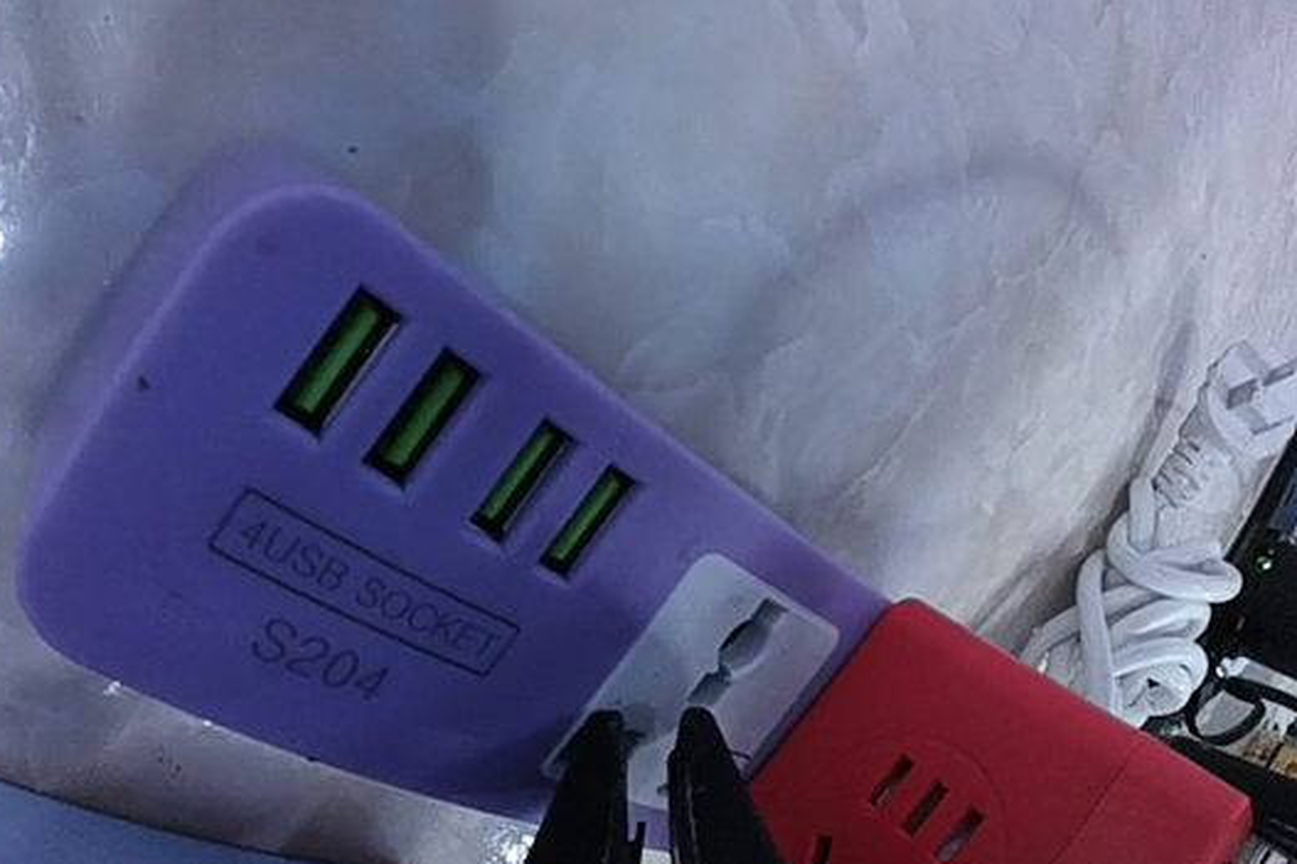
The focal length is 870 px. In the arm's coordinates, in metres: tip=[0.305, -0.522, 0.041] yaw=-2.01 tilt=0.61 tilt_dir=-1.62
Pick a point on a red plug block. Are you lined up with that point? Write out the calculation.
Red plug block: at (943, 776)
Where the gripper would land if lowered straight down: (519, 613)
Gap right in the picture ≈ 0.031 m
Gap up in the picture ≈ -0.010 m
Picture right, in the arm's axes = (cos(yaw), sin(yaw)) = (cos(-2.01), sin(-2.01)) = (-0.425, -0.905)
Picture up, in the arm's axes = (-sin(yaw), cos(yaw)) = (0.905, -0.425)
Move = gap right × picture right + gap up × picture up = 0.031 × (-0.425, -0.905) + (-0.010) × (0.905, -0.425) = (-0.022, -0.024) m
New position = tip + move = (0.305, -0.522) + (-0.022, -0.024) = (0.283, -0.546) m
Distance to move = √((-0.022)² + (-0.024)²) = 0.033 m
Lined up (within 0.02 m)? 0.033 ≥ 0.02, so no
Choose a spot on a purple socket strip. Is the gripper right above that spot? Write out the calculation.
Purple socket strip: at (271, 545)
Where the gripper would land if lowered straight down: (519, 613)
Gap right in the picture ≈ -0.036 m
Gap up in the picture ≈ 0.036 m
Picture right, in the arm's axes = (cos(yaw), sin(yaw)) = (cos(-2.01), sin(-2.01)) = (-0.425, -0.905)
Picture up, in the arm's axes = (-sin(yaw), cos(yaw)) = (0.905, -0.425)
Move = gap right × picture right + gap up × picture up = -0.036 × (-0.425, -0.905) + 0.036 × (0.905, -0.425) = (0.048, 0.017) m
New position = tip + move = (0.305, -0.522) + (0.048, 0.017) = (0.353, -0.505) m
Distance to move = √(0.048² + 0.017²) = 0.051 m
Lined up (within 0.02 m)? 0.051 ≥ 0.02, so no
